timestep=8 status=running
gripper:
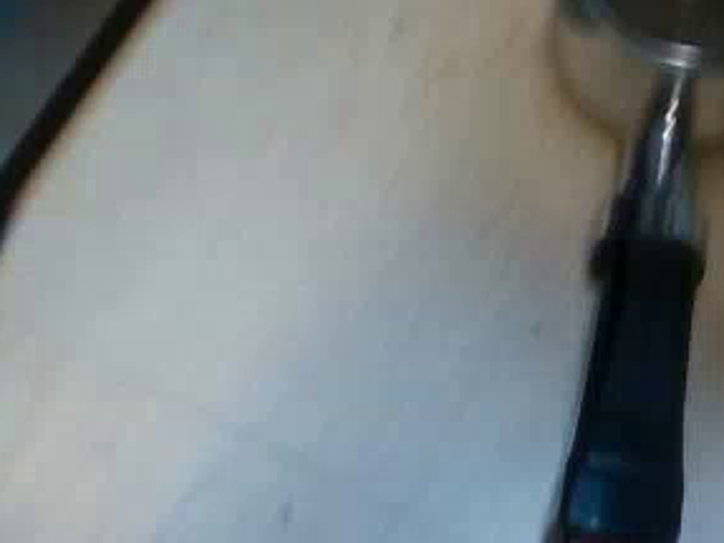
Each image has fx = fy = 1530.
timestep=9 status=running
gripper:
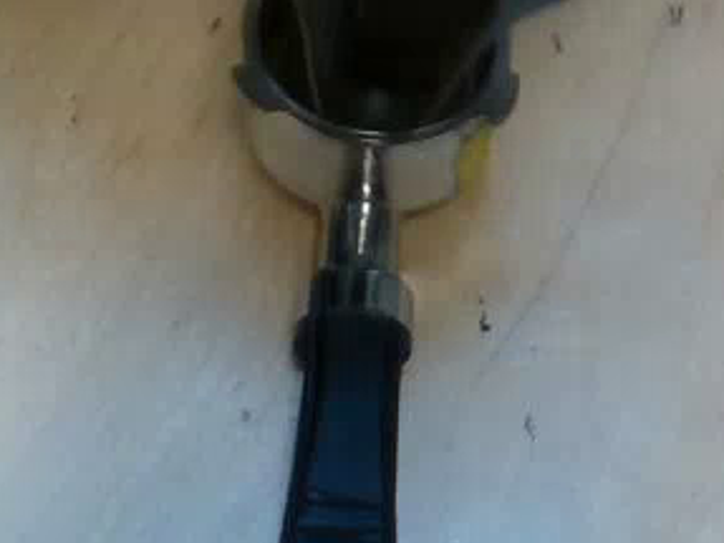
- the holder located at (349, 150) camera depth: 32.2 cm
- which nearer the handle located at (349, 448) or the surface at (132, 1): The handle located at (349, 448)
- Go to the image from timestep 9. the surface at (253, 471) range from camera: 33.5 cm
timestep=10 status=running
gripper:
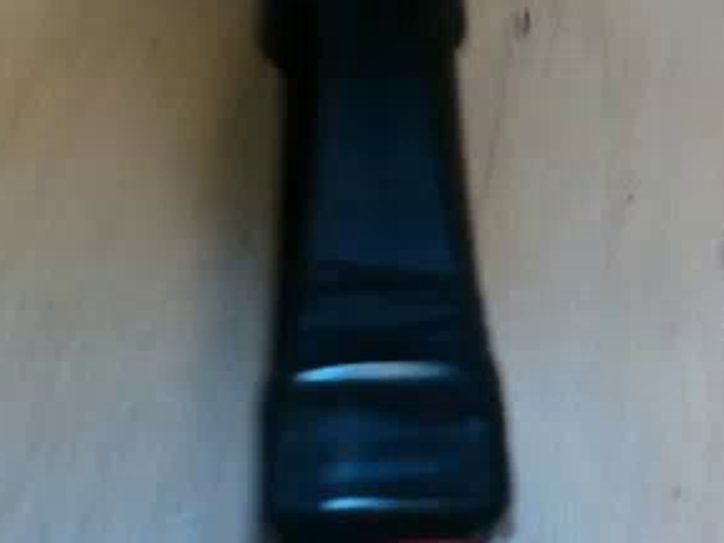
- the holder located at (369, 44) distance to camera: 17.7 cm
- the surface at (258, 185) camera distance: 31.1 cm
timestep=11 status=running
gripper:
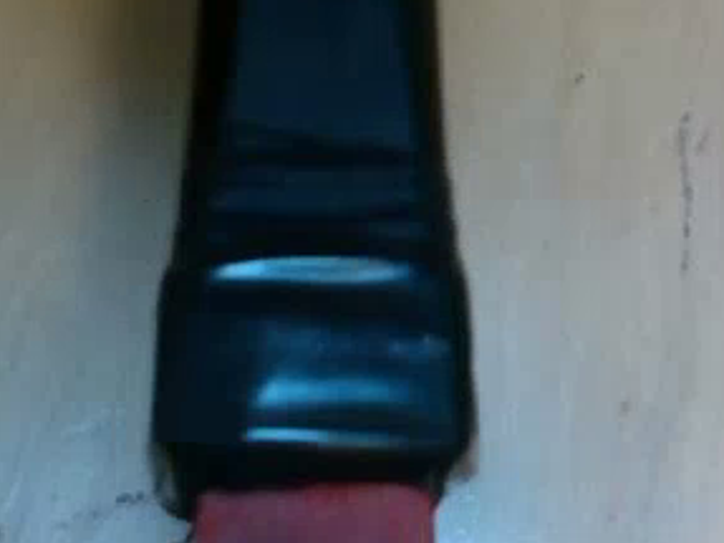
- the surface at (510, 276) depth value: 26.6 cm
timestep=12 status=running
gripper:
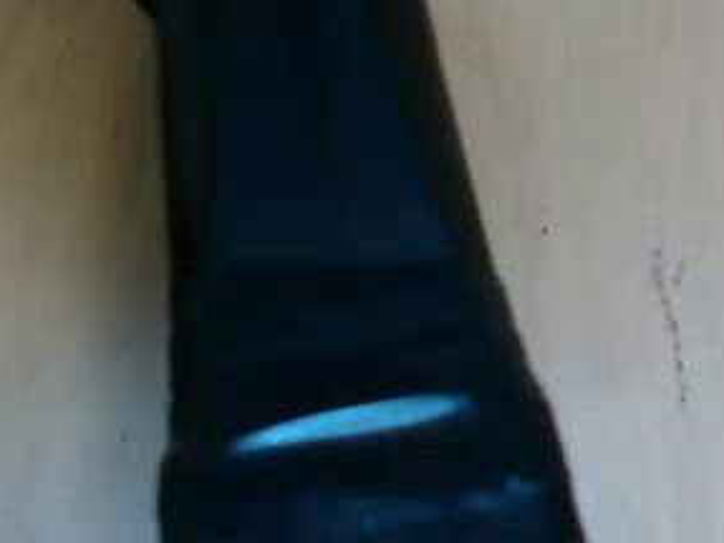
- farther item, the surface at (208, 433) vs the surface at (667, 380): The surface at (667, 380)
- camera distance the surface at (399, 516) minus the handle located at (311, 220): -2.2 cm
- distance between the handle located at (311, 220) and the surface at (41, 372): 13.7 cm
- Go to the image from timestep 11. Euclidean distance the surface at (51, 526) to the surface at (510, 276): 8.8 cm
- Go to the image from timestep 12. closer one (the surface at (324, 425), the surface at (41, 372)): The surface at (324, 425)
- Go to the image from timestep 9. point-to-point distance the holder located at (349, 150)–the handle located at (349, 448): 6.2 cm
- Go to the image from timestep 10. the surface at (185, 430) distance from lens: 28.8 cm
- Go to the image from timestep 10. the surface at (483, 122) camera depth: 31.6 cm
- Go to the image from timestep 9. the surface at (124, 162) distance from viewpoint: 37.1 cm
